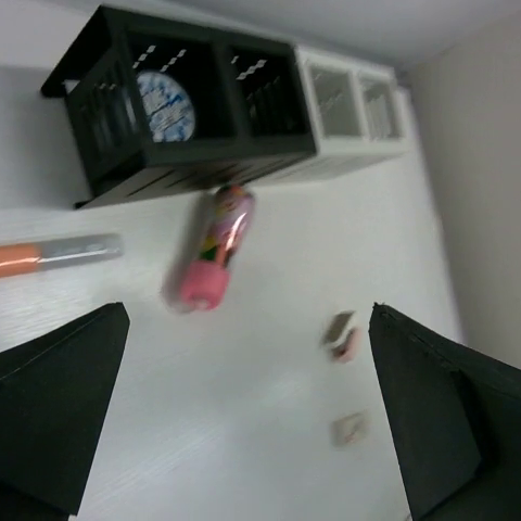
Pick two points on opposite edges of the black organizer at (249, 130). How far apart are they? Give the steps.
Real span ≈ 20.6 cm
Edges: (69, 111), (299, 74)
Span in pixels = sqrt((299 - 69)^2 + (111 - 74)^2) = 233 px
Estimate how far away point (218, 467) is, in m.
0.427
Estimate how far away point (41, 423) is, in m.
0.094
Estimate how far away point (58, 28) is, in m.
0.381
